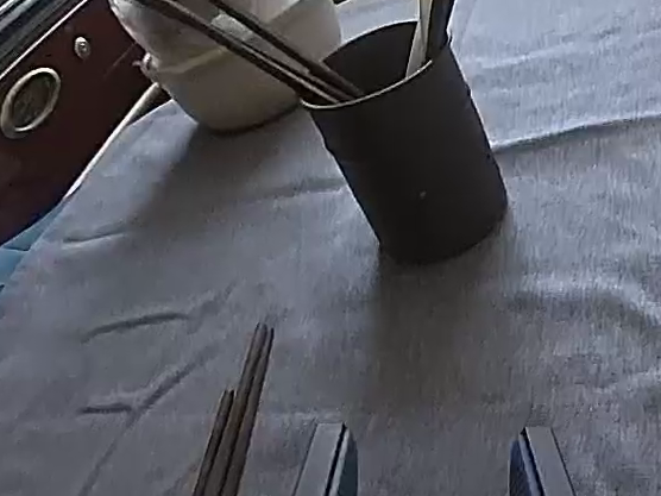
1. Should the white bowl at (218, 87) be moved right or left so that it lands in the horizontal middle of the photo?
Right
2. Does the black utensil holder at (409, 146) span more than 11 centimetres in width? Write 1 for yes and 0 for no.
0
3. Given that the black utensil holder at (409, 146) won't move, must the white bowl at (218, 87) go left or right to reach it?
Right
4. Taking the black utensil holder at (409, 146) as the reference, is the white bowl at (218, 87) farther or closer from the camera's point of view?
Farther
